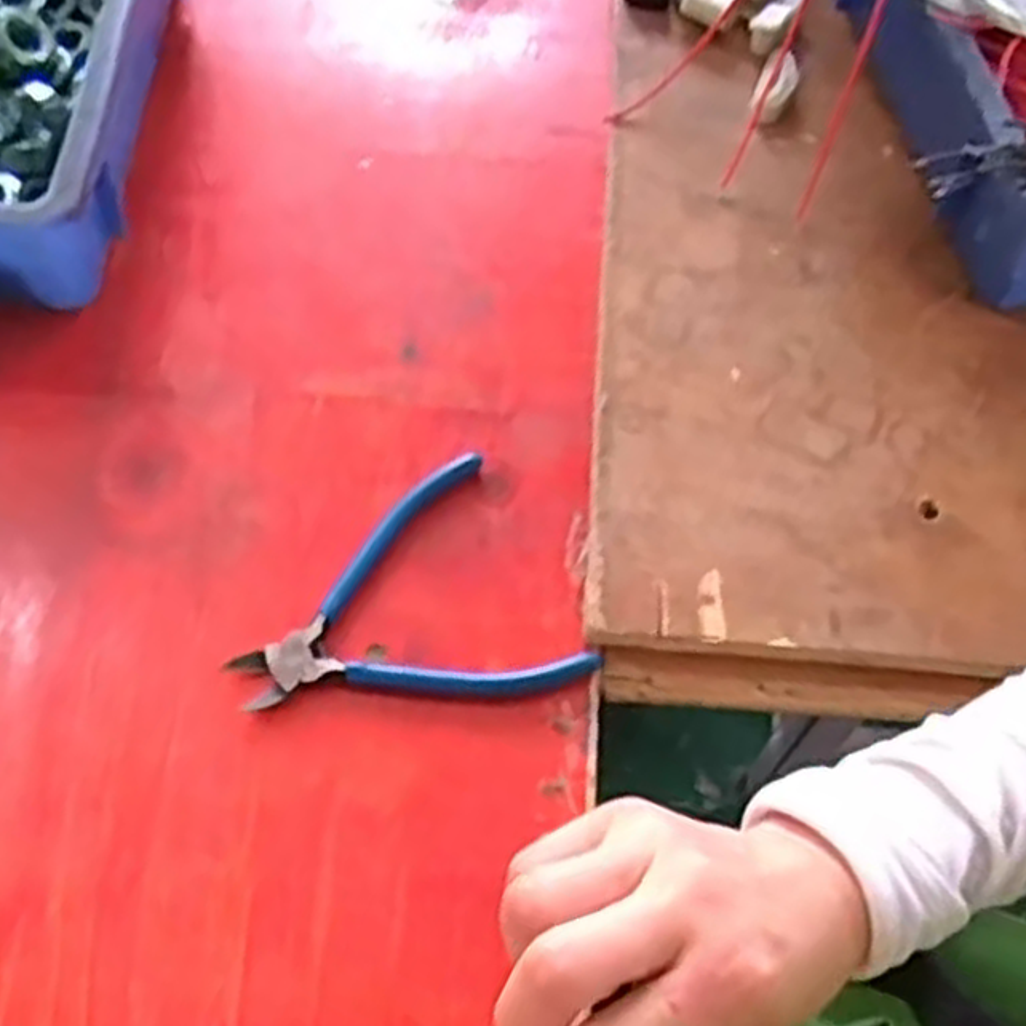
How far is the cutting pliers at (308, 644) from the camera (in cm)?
49.7
